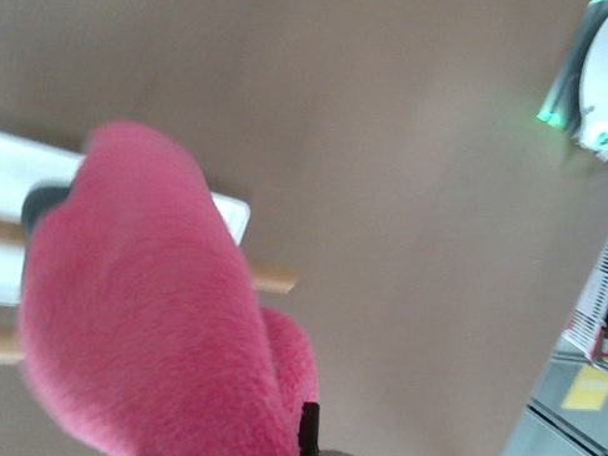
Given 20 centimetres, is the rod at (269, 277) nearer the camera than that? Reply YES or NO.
NO
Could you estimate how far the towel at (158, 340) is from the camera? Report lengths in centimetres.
approximately 11.9 centimetres
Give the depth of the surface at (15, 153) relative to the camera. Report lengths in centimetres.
approximately 29.5 centimetres
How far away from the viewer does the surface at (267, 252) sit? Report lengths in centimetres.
approximately 40.5 centimetres
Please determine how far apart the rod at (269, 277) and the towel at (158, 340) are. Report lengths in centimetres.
approximately 17.4 centimetres
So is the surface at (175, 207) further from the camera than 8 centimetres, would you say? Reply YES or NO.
YES
